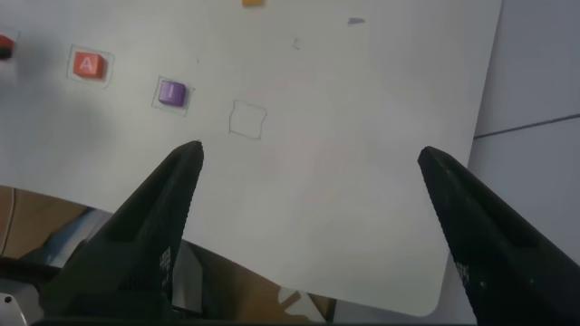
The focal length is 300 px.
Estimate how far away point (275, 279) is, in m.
0.43
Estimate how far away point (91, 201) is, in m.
0.40
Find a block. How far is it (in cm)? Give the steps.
Location: (89, 62)
Edge pixels: (87, 77), (90, 52)
Apparent span = √((90 − 87)² + (77 − 52)²) = 25 px
True span ≈ 3.3 cm
Depth = focal length × true span / apparent span = 300 × 3.3 / 25 = 39.6 cm
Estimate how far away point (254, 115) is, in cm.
43.5
